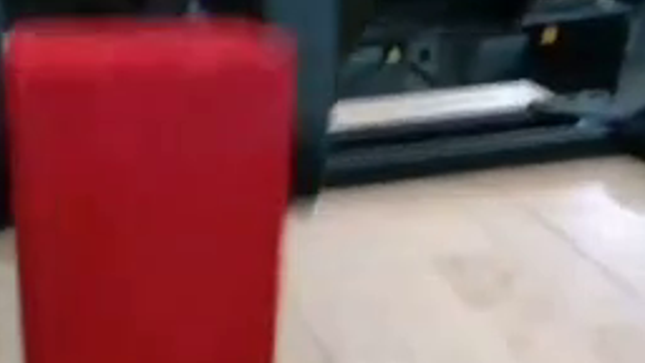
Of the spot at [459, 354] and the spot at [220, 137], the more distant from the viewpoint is the spot at [459, 354].
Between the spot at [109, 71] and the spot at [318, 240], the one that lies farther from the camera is the spot at [318, 240].
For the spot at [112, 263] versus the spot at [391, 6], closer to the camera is the spot at [112, 263].
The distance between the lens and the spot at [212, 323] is 90 mm.
